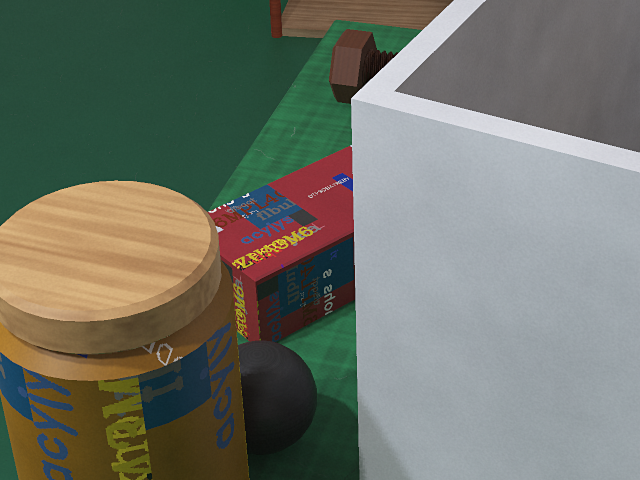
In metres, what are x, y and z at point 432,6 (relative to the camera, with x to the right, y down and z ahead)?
(0.164, -0.340, 2.073)

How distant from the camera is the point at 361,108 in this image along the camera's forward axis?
0.370 meters

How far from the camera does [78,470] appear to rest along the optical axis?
1.313 ft

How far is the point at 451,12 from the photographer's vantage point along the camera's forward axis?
408mm

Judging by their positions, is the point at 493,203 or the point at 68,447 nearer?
the point at 493,203

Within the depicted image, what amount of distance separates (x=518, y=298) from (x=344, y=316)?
0.194 meters

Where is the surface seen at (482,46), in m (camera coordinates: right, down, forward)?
(0.048, -0.057, 0.421)

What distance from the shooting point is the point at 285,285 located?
54.3 cm

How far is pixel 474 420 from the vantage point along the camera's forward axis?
412mm

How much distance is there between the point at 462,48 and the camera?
40.7cm

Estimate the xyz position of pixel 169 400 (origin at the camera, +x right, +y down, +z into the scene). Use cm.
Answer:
(-4.1, 4.4, 39.0)

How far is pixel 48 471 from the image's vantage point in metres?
0.406

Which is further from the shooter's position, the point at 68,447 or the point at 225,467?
the point at 225,467

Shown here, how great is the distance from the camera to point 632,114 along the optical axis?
59.9 centimetres

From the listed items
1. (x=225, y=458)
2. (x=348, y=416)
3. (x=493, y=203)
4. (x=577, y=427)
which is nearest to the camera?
(x=493, y=203)

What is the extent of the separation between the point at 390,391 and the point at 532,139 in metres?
0.105

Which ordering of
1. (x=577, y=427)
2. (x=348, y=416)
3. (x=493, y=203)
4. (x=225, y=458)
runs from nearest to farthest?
(x=493, y=203) < (x=577, y=427) < (x=225, y=458) < (x=348, y=416)

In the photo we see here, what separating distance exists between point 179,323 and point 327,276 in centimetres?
17.9

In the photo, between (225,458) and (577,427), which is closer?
(577,427)

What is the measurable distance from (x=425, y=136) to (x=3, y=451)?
1.085 meters

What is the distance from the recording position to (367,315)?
0.410 m

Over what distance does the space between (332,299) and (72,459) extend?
0.187 m

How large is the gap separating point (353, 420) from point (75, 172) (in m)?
1.297
